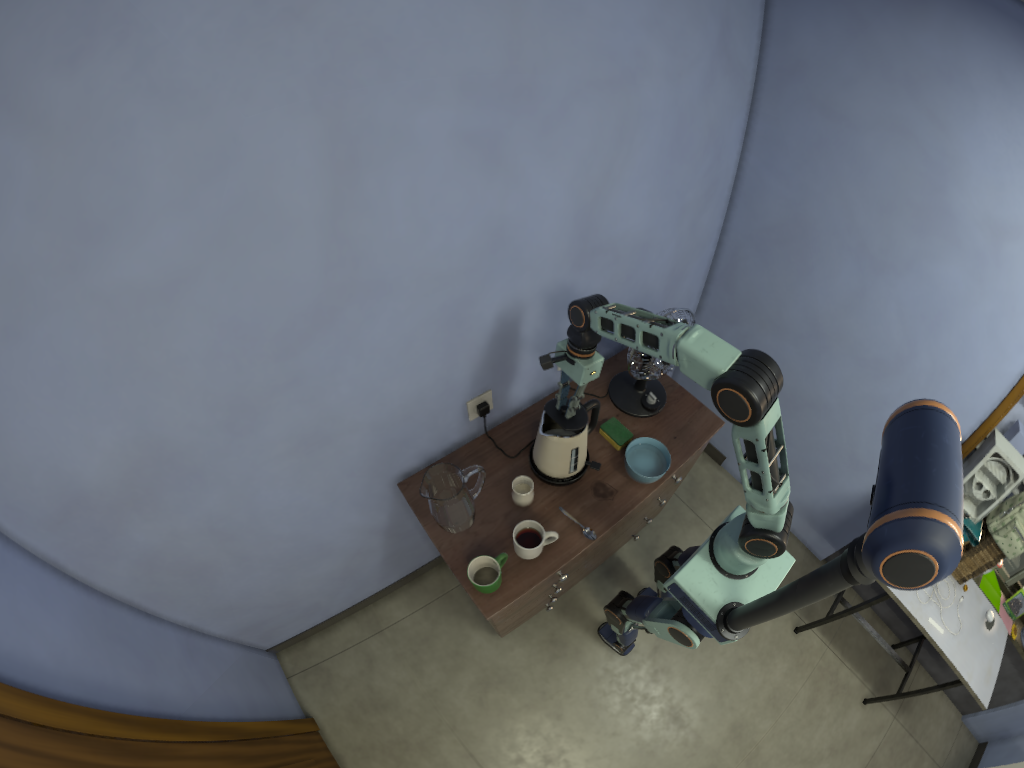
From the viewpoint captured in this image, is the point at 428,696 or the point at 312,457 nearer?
the point at 312,457

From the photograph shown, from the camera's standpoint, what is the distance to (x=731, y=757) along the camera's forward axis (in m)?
0.994

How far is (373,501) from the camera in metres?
1.120

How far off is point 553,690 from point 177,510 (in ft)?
5.112

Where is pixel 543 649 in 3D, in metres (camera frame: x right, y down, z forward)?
(0.139, 1.171, 1.464)

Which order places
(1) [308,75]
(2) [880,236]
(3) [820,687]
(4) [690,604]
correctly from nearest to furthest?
(1) [308,75]
(4) [690,604]
(2) [880,236]
(3) [820,687]

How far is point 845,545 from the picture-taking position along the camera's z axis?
1.405 m

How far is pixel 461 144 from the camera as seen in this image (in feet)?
2.018

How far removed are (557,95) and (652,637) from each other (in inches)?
78.74

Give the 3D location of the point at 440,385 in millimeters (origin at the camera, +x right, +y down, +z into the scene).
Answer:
(-182, 4, 992)

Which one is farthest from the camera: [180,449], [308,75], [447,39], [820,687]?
[820,687]

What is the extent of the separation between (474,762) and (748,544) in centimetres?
148.6

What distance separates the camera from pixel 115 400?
0.450 meters

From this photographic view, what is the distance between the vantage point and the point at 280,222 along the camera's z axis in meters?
0.512

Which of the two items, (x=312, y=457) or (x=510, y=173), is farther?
(x=312, y=457)

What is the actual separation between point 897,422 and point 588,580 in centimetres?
164.1

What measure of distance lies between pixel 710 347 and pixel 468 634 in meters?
1.608

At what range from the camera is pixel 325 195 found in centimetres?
53.2

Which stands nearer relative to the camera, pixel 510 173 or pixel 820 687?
pixel 510 173

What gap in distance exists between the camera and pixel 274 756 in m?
0.752

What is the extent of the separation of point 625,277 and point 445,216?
70.6 centimetres

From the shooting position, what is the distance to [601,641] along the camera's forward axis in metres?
1.475

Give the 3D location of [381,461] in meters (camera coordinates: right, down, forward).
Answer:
(-0.359, 0.213, 1.030)
